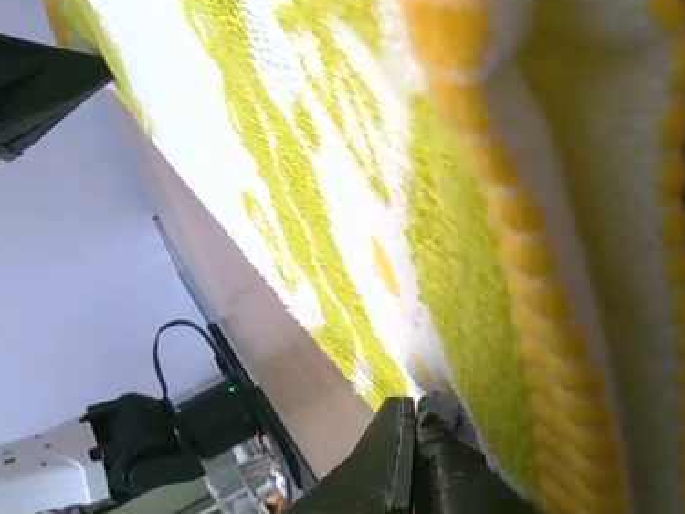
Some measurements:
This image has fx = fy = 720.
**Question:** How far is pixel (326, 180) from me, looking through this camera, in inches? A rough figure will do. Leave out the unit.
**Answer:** 6

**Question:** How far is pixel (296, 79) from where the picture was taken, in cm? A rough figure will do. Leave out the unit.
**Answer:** 13

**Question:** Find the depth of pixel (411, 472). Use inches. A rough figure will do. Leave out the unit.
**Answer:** 4

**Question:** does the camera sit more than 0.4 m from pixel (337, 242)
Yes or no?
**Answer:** No.

